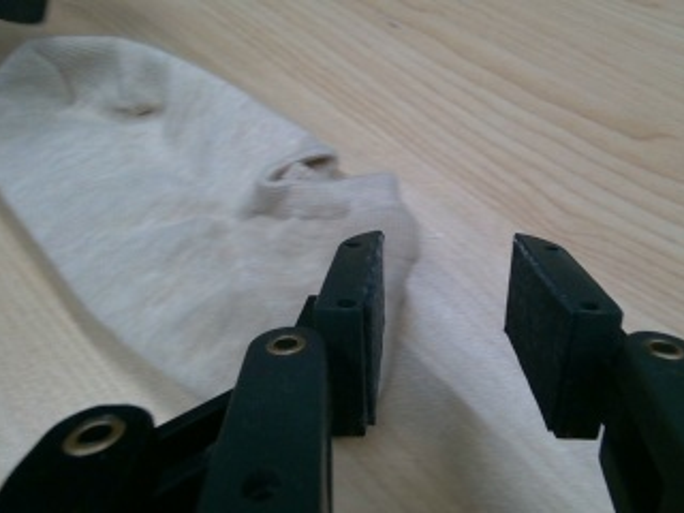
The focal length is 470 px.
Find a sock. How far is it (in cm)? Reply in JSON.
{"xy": [189, 206], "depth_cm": 14.2}
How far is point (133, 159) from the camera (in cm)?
15.8
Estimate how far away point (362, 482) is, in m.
0.114
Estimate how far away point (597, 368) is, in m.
0.072
